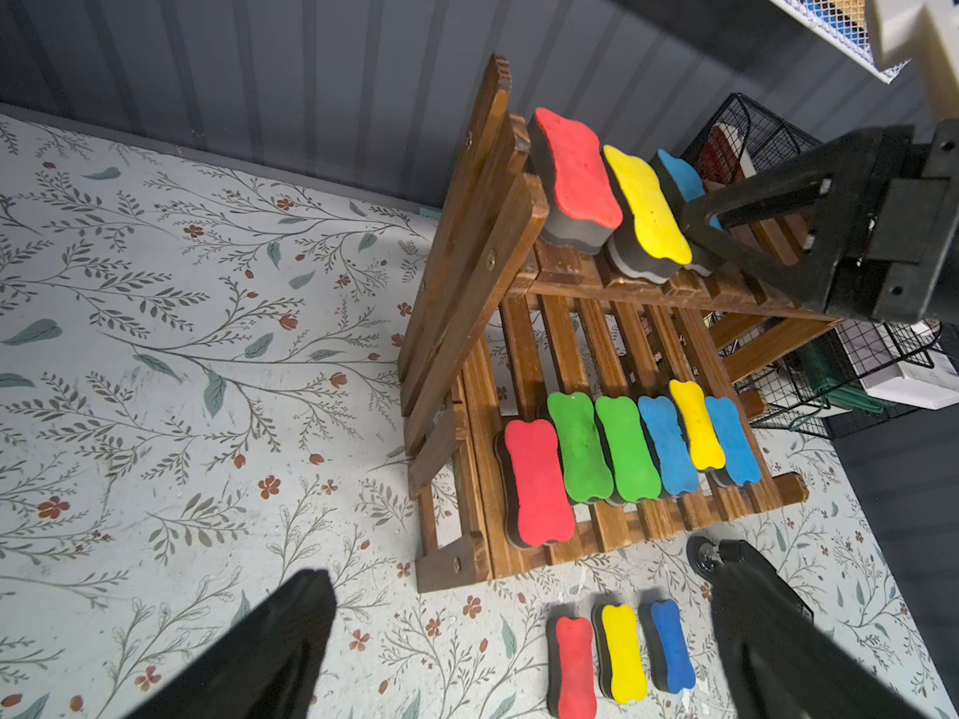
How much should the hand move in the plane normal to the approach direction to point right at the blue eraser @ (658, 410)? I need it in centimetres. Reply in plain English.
To center the blue eraser @ (658, 410) on the tool axis, the gripper moves 10.8 centimetres to the right and 8.2 centimetres down.
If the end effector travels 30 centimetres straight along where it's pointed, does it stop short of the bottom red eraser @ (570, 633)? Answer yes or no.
No.
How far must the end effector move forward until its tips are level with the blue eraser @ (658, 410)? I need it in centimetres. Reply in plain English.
Measured along the approach axis, the fingertips are short of the blue eraser @ (658, 410) by 19.5 centimetres.
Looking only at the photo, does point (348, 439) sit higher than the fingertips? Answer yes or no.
Yes.
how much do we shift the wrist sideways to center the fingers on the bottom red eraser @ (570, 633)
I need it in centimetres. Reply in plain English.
The lateral move that lines the hand up with the bottom red eraser @ (570, 633) is 4.8 centimetres to the right.
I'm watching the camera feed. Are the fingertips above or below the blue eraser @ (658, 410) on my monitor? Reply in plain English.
The fingertips appear below the blue eraser @ (658, 410) in the image.
